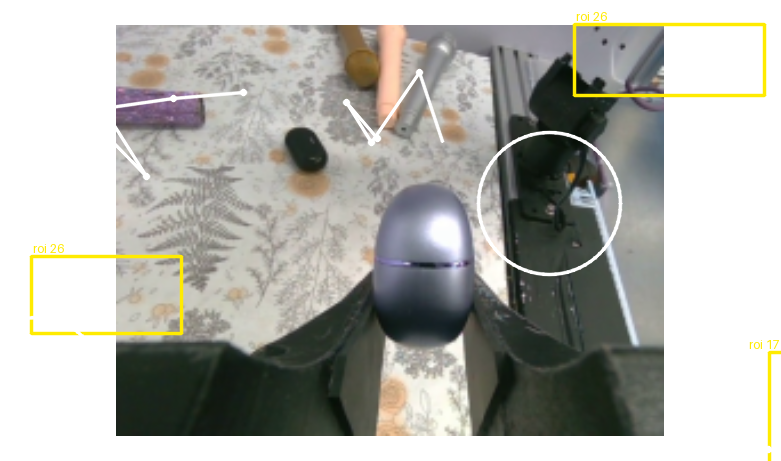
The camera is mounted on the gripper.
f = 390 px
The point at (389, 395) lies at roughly 34.0 cm from the camera.
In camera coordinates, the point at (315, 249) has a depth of 41.6 cm.
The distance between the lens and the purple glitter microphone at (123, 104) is 45.7 cm.
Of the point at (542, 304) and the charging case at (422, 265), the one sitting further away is the point at (542, 304).
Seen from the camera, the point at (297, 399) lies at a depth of 5.1 cm.
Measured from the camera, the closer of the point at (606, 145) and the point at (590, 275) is the point at (590, 275).
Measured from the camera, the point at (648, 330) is 40.2 cm away.
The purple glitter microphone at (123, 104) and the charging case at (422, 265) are 49.1 cm apart.
